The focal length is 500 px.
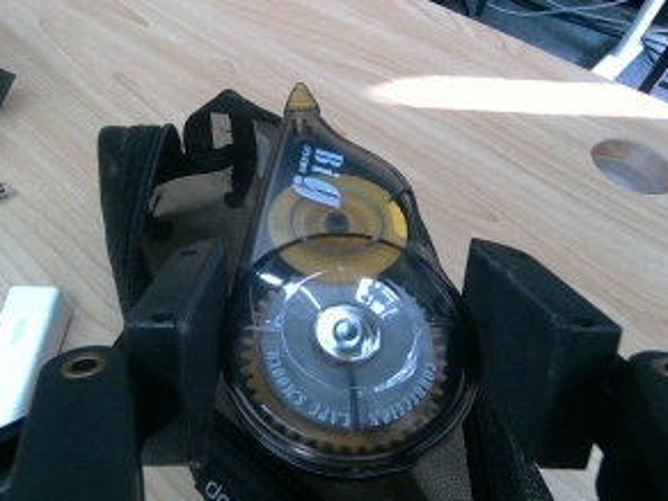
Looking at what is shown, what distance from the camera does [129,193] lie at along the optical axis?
15.1cm

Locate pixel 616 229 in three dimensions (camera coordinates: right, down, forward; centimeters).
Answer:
(15.0, -1.1, 27.6)

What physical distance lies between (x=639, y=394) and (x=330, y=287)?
0.160 feet

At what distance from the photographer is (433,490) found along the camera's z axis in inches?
6.91

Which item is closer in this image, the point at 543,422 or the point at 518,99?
the point at 543,422

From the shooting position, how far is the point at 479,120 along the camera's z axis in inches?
12.71

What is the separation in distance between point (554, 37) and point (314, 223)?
1.870 metres

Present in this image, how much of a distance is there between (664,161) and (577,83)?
0.272 feet

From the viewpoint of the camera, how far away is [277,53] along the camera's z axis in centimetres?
34.5

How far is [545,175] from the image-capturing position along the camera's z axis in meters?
0.298

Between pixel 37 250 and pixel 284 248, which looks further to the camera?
pixel 37 250

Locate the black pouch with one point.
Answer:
(156, 211)

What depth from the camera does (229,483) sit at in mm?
94

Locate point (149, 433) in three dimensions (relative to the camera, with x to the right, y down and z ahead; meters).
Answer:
(-0.027, 0.027, 0.072)

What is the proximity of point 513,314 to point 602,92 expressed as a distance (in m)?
0.341

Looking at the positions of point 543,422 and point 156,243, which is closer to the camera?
point 543,422

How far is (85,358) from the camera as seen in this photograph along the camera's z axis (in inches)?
2.58

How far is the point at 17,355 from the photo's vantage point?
167mm

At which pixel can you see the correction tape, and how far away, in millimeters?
(342, 325), 89 millimeters
